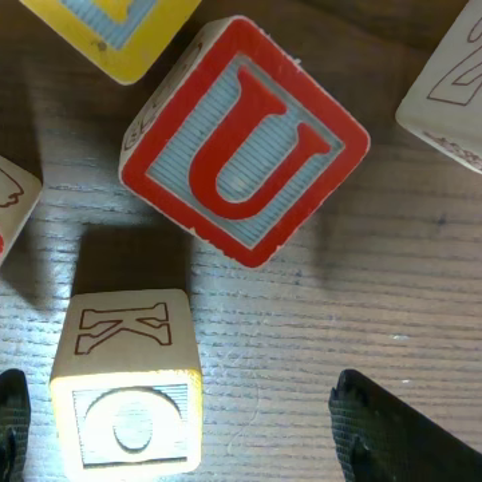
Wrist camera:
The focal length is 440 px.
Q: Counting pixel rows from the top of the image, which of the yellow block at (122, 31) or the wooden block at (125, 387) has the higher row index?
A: The wooden block.
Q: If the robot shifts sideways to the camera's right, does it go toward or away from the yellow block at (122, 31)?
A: Away from.
